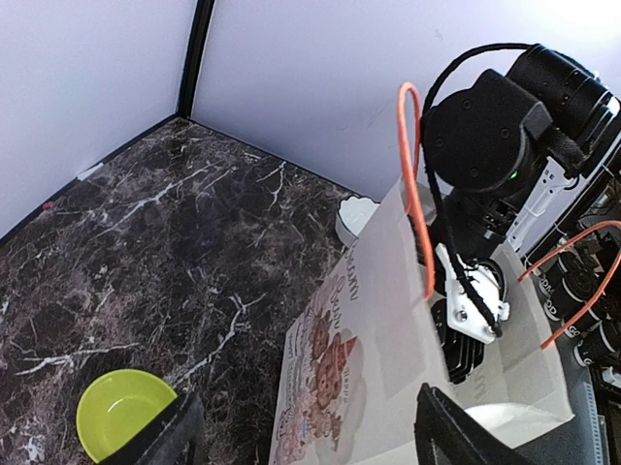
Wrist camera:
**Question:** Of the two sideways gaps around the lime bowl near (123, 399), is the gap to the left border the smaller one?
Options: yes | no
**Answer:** yes

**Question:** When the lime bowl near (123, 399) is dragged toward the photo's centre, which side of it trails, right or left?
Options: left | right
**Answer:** left

